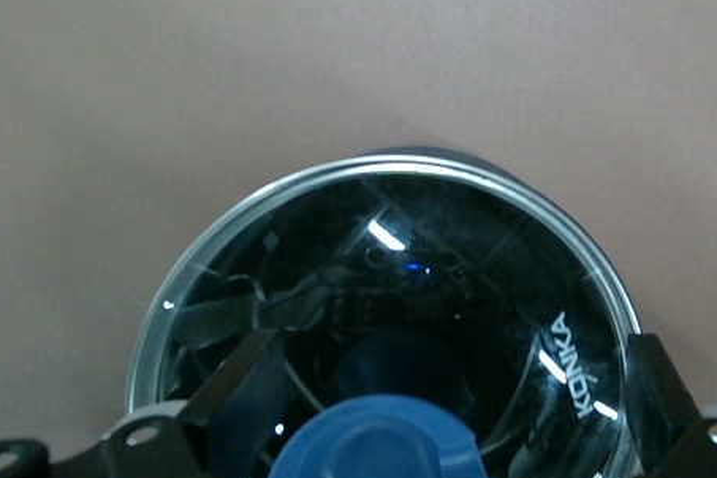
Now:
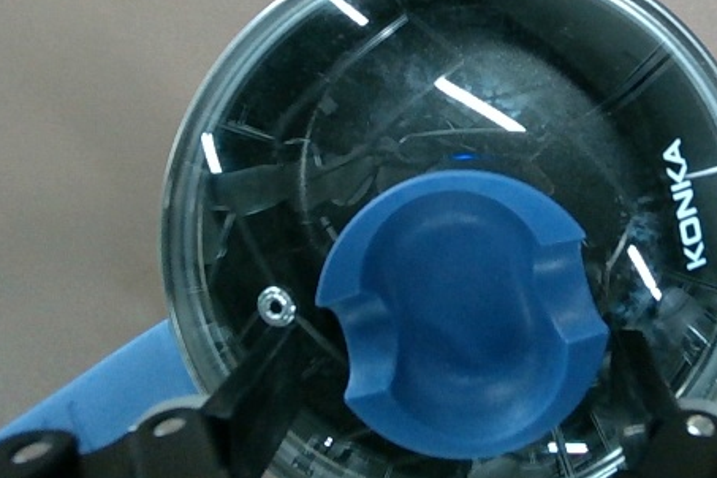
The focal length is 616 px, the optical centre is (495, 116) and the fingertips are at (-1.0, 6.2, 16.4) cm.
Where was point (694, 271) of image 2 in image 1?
[583, 418]
